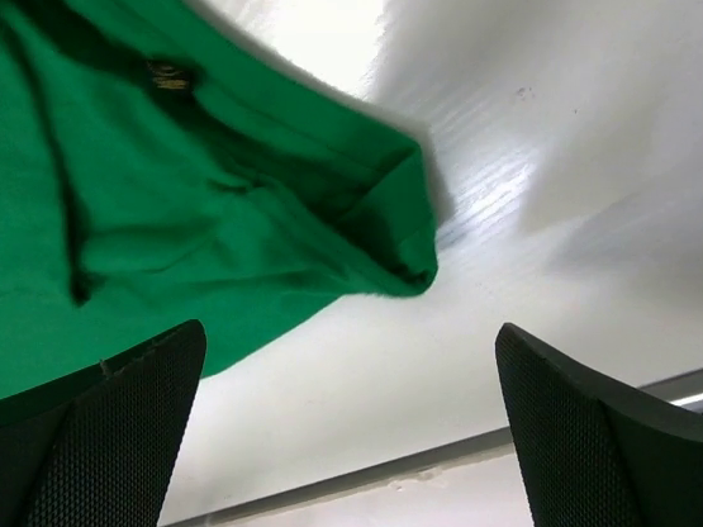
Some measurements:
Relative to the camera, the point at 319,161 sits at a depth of 15.9 cm.
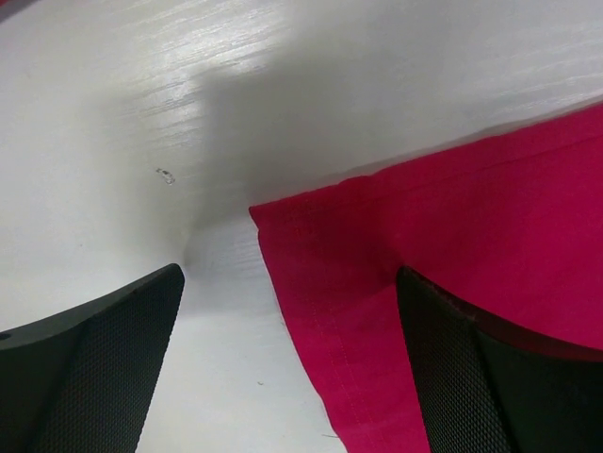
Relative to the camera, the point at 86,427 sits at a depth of 8.4 cm.
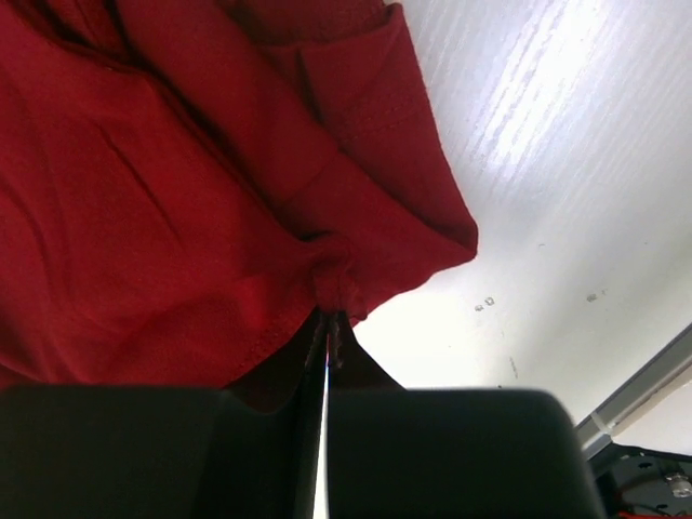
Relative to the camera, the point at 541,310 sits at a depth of 17.0 cm.
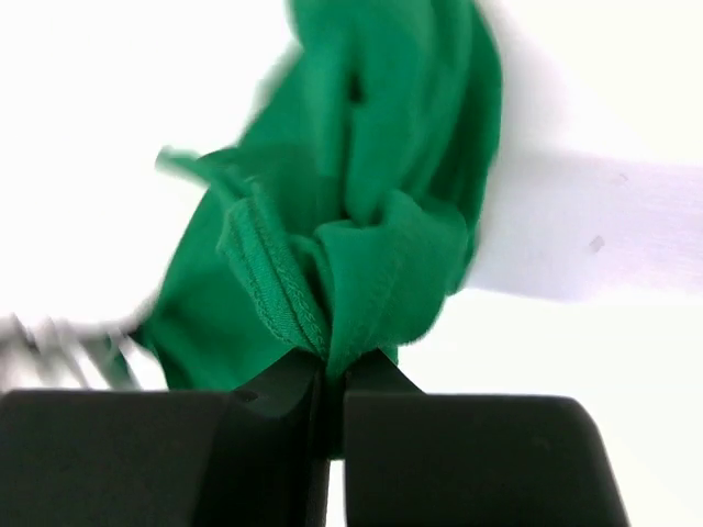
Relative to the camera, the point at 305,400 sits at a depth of 7.5 cm.
